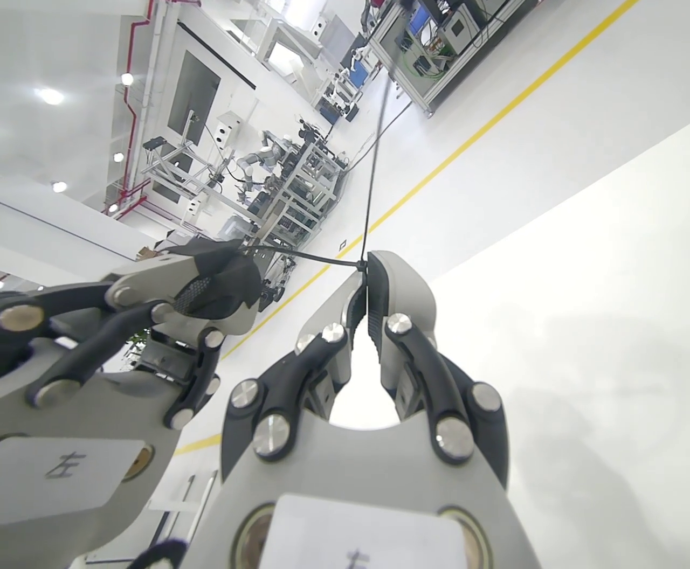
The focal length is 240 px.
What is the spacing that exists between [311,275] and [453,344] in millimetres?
2993

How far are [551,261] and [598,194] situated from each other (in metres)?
0.08

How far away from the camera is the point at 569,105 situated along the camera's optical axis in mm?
1233

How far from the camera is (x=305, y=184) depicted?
410.9 centimetres

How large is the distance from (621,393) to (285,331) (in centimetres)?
298.9

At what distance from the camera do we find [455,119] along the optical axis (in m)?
2.14

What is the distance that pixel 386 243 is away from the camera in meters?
2.01

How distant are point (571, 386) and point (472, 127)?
2.14 meters

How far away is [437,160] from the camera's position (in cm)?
202.9

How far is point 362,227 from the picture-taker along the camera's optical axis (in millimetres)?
2592

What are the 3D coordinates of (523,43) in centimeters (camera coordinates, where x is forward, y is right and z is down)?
(189.7, 123.9, -175.7)

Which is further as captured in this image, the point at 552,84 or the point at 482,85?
the point at 482,85

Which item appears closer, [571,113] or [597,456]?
[597,456]

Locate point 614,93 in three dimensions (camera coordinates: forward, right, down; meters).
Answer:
(1.066, 1.106, -0.770)

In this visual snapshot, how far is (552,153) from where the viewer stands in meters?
1.16

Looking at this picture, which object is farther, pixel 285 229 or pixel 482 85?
pixel 285 229

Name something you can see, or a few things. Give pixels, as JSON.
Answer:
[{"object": "zip tie", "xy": [372, 189]}]

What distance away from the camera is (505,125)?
1554 mm
